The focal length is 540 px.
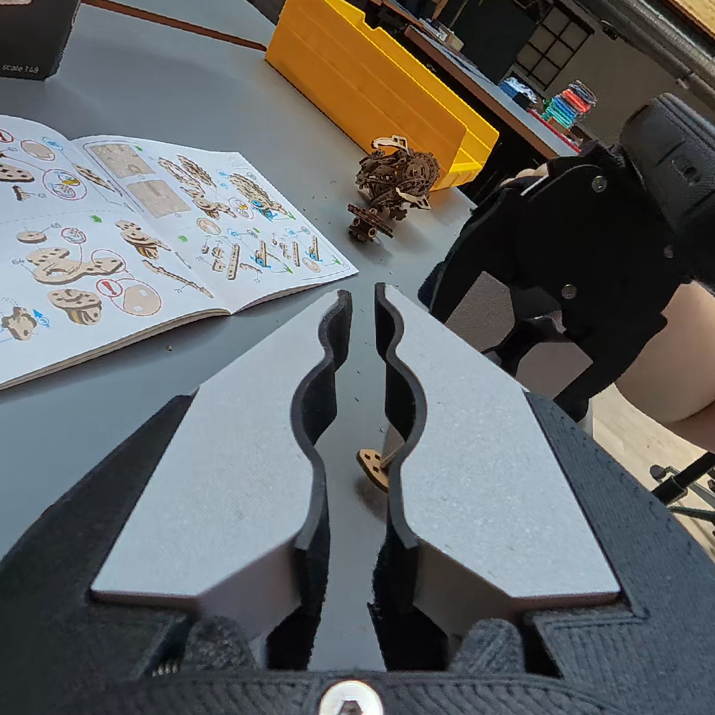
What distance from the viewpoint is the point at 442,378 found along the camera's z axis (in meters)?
0.099

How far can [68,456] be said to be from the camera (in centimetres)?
18.6

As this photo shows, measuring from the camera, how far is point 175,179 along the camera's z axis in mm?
336

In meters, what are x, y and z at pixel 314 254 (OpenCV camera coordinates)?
(-0.032, -0.078, 0.395)

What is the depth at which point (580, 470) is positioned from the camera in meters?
0.080

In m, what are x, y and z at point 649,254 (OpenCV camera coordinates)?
(0.115, -0.042, 0.210)

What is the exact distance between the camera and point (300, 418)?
92 mm

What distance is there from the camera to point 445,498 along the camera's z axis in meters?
0.077

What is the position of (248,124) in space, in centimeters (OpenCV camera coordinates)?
(-10.1, -21.8, 49.2)

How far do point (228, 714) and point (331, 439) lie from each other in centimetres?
21.9

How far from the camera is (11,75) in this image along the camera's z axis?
1.028ft

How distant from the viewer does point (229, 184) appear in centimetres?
38.8

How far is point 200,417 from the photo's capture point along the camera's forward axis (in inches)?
3.62
